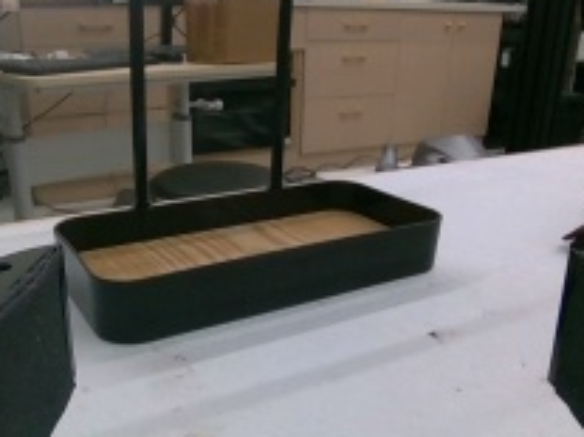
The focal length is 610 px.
- Would you say the tray near (246, 263) lies more than 50 centimetres from where the camera is?
- No.
- Compute the norm of the vector from the tray near (246, 263) to the surface at (560, 88). Round it.
- Approximately 143 centimetres.
- 70 centimetres — is the surface at (416, 255) closer than that to the camera?
- Yes.
- From the camera's viewpoint, is the surface at (531, 300) closer in than the surface at (528, 49)?
- Yes.
